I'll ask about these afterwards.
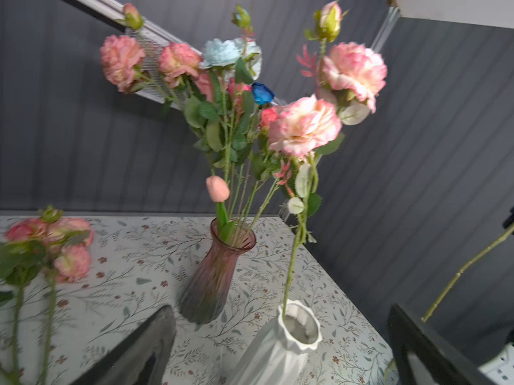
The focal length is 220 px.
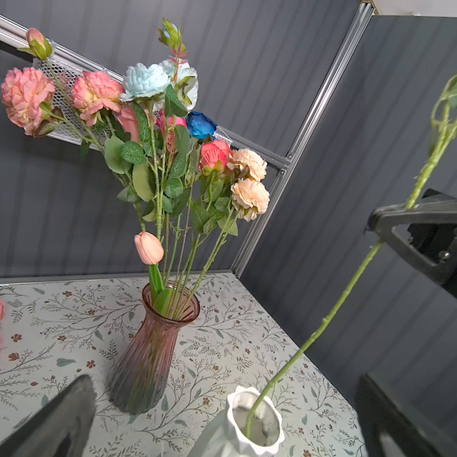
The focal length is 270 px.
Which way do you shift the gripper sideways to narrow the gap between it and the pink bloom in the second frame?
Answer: left
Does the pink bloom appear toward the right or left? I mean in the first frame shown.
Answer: right
